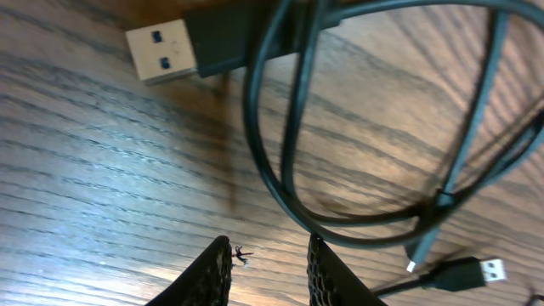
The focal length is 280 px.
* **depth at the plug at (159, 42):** 7 centimeters.
